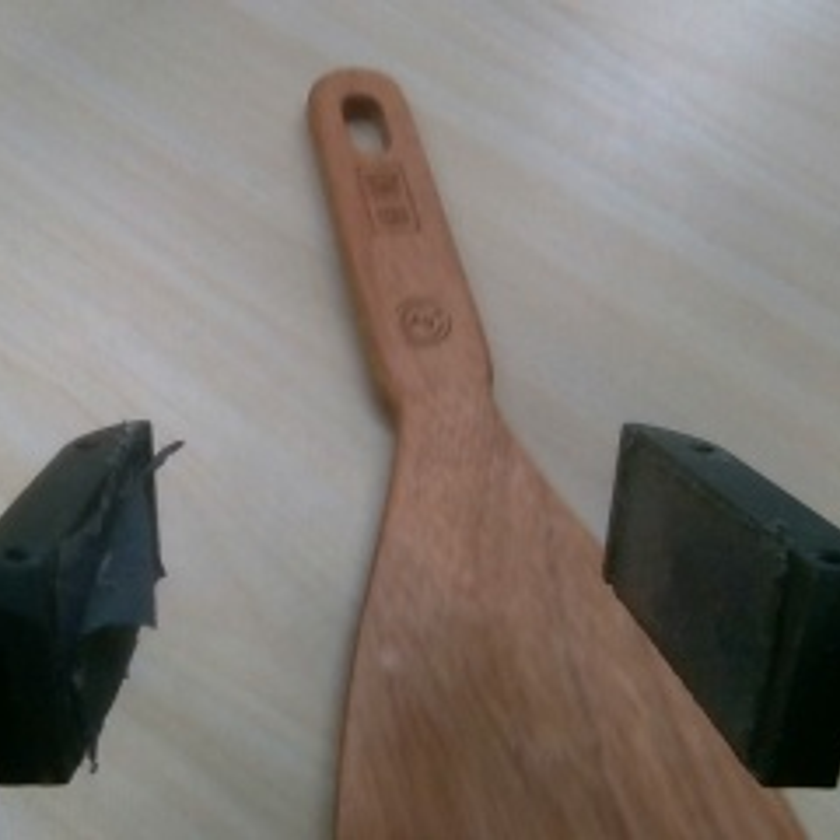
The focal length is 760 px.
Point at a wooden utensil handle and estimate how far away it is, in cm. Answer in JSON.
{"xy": [404, 274], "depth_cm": 16.1}
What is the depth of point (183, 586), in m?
0.139
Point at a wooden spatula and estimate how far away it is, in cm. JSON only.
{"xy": [530, 729], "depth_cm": 12.5}
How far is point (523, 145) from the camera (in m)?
0.192
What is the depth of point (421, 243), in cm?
16.5
